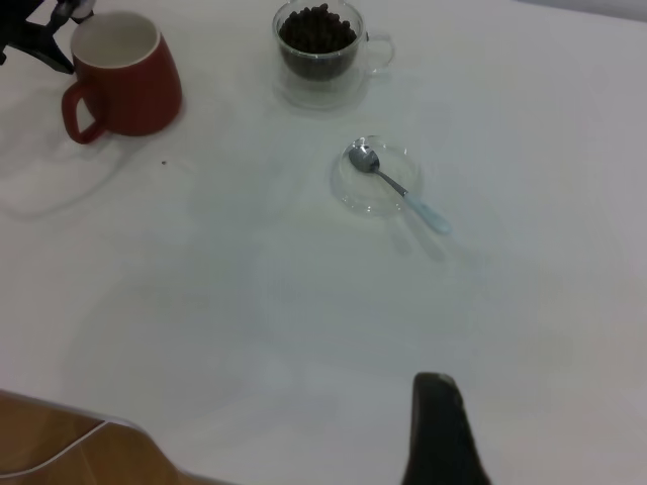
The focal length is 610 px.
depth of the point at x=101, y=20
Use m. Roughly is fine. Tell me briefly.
Around 0.56 m.
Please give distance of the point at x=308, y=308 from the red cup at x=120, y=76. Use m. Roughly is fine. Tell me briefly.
Approximately 0.26 m.
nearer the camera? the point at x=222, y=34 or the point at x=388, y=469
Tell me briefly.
The point at x=388, y=469, by the look of it.
